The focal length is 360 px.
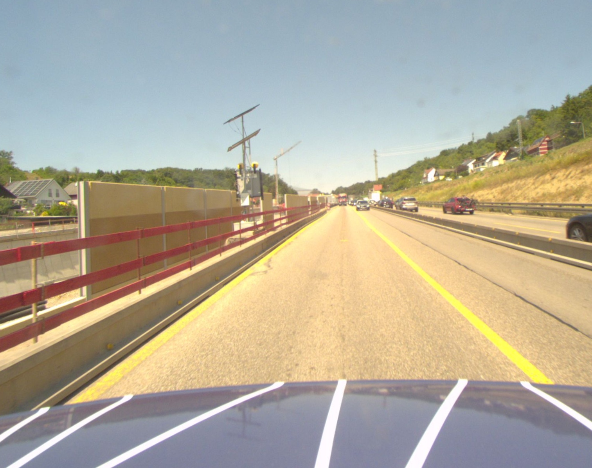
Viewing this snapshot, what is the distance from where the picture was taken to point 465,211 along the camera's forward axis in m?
26.5

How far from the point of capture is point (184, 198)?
776 inches

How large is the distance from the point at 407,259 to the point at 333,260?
1.99 m

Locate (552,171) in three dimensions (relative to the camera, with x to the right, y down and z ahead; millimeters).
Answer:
(25866, -6196, 32311)

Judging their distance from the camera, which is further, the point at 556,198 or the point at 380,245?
the point at 556,198

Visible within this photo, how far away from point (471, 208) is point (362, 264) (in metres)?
21.5

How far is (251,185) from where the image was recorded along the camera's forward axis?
18407 millimetres

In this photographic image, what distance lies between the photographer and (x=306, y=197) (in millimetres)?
76850

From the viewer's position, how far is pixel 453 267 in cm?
794

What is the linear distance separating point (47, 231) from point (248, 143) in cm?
3080

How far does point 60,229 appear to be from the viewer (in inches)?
1881

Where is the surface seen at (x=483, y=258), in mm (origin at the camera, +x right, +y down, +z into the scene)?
(4914, 653, 8799)

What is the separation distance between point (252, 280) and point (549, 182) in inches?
1328

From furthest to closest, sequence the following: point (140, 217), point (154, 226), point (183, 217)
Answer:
point (183, 217)
point (154, 226)
point (140, 217)

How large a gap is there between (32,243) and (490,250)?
4141 centimetres

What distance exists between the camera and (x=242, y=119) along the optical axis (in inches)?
698

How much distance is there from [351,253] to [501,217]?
17971 mm

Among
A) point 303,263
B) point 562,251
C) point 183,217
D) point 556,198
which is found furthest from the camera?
point 556,198

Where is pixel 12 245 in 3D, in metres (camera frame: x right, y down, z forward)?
(-24.99, 0.80, 36.00)

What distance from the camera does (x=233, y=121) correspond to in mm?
17699

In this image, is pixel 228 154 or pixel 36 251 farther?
pixel 36 251

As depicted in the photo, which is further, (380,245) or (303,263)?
(380,245)

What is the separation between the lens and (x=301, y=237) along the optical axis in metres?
16.1
